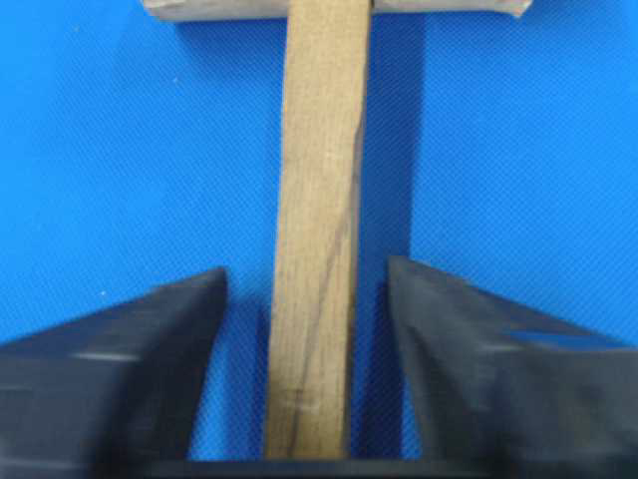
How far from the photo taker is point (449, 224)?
161mm

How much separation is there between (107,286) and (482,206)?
97 mm

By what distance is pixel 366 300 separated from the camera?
0.158 m

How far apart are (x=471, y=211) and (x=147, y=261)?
3.27 inches

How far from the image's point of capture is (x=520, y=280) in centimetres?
15.5

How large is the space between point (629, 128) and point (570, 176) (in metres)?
0.020

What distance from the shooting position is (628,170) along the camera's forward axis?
0.524 ft

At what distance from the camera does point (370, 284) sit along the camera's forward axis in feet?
0.521

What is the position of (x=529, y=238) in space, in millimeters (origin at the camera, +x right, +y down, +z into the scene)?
(52, -3, 158)

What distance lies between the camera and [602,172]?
0.526ft

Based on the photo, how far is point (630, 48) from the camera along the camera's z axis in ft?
0.557

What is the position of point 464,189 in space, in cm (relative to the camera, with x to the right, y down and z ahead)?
(3.8, -1.5, 16.4)

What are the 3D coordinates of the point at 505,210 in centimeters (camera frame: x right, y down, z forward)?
(4.7, -1.0, 16.1)

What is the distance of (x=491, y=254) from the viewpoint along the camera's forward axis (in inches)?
6.23

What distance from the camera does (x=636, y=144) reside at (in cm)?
16.1
